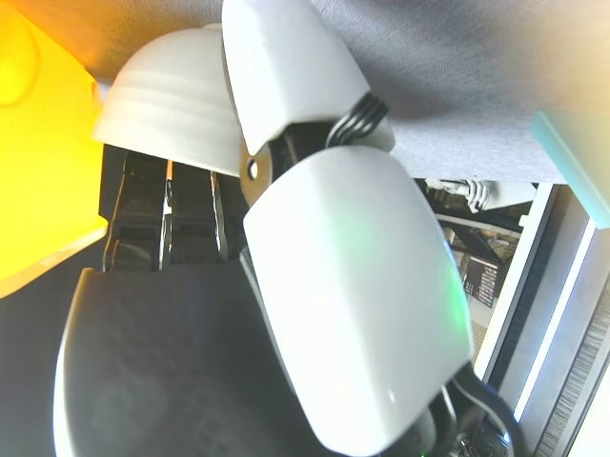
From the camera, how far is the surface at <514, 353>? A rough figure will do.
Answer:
Roughly 44 centimetres.
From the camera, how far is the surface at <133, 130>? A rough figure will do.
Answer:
Roughly 10 centimetres.
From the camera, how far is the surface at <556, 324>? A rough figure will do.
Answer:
Roughly 39 centimetres.
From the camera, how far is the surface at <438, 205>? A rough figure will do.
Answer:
Roughly 197 centimetres.
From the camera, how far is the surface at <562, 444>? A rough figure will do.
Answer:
Roughly 36 centimetres.
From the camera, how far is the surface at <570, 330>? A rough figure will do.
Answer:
Roughly 38 centimetres.
